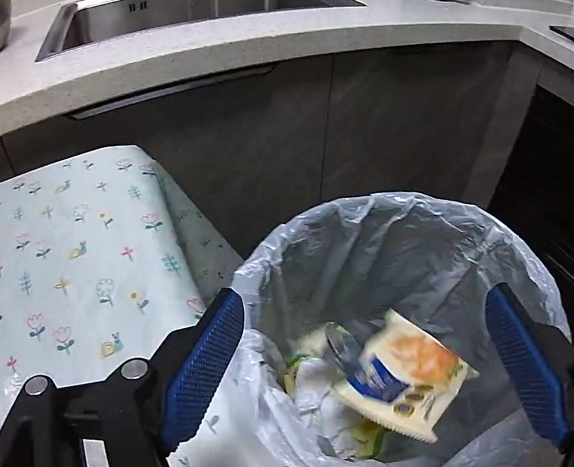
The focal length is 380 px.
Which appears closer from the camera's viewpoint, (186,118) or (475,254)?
(475,254)

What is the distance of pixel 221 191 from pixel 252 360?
438 millimetres

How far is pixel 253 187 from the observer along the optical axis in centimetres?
65.6

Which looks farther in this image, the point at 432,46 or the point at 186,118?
the point at 432,46

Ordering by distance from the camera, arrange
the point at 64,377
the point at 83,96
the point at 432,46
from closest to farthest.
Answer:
the point at 64,377 < the point at 83,96 < the point at 432,46

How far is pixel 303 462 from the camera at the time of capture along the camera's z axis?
18.6 cm

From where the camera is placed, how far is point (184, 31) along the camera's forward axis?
0.472 meters

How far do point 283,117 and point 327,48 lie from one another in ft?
0.421

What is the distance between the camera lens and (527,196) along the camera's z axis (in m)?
0.860

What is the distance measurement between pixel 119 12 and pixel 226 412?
88.2 centimetres

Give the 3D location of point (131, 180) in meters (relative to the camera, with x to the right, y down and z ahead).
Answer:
(-0.155, -0.047, 0.354)

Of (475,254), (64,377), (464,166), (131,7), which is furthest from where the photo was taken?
(464,166)

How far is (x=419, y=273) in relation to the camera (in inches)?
15.19

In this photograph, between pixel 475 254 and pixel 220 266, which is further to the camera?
pixel 220 266

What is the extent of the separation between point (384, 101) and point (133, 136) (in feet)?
1.454

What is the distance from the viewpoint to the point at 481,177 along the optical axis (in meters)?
0.978

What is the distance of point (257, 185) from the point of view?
658 millimetres

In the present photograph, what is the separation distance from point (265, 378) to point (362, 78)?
531 millimetres

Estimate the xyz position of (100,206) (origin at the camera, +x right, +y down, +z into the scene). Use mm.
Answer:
(-176, -20, 328)

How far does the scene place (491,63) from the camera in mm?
716

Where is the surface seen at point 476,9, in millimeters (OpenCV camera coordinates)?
(424, -519, 696)

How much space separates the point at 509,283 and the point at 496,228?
0.052 metres

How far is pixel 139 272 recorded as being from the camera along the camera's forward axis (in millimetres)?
280
